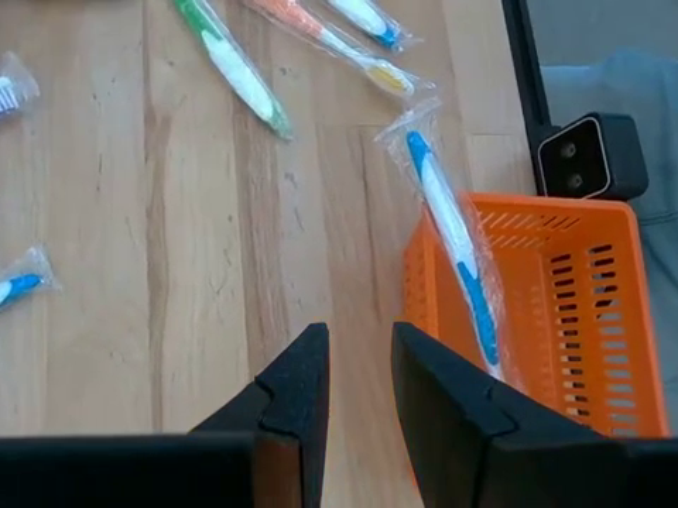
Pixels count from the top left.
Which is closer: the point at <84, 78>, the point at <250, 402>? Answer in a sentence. That would be the point at <250, 402>.
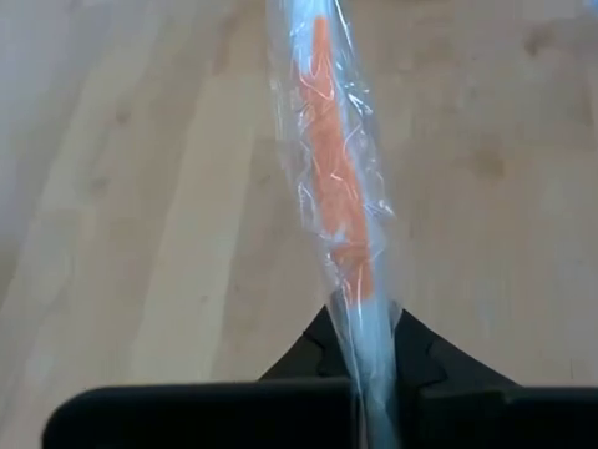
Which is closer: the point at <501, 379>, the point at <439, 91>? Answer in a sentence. That would be the point at <501, 379>.
